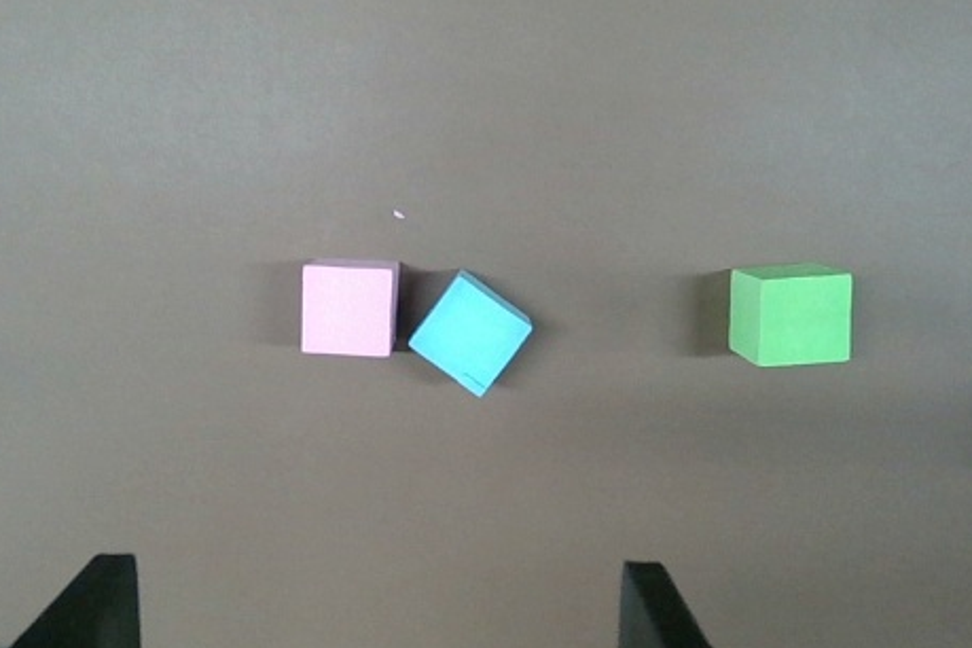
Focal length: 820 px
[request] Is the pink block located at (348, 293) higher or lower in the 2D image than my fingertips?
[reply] Higher.
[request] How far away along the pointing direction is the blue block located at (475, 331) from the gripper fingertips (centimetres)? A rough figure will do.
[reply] About 39 centimetres.
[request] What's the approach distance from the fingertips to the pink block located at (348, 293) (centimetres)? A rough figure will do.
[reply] About 39 centimetres.
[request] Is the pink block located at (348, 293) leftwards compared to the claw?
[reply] yes
